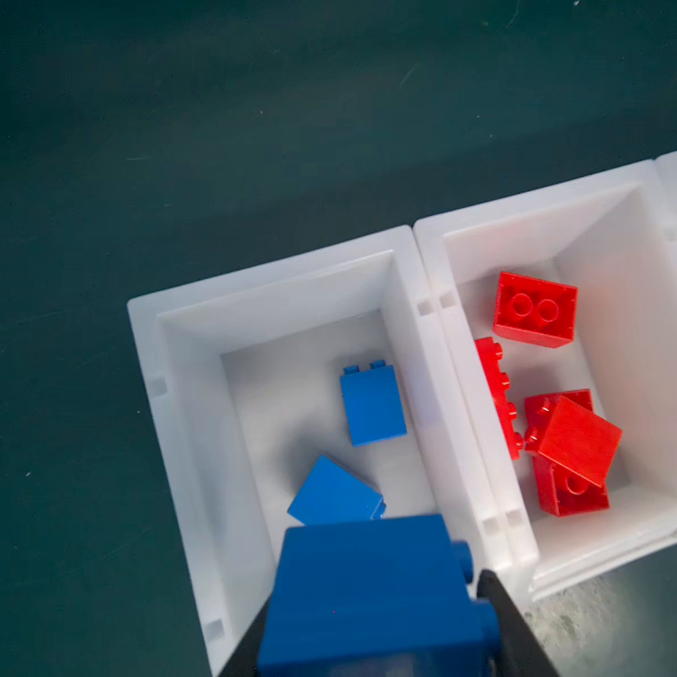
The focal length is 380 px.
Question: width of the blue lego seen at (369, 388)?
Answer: The blue lego seen at (369, 388): about 3.1 cm.

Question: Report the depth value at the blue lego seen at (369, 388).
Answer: It's roughly 21.6 cm from the lens.

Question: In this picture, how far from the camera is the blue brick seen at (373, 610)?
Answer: Approximately 7.5 cm.

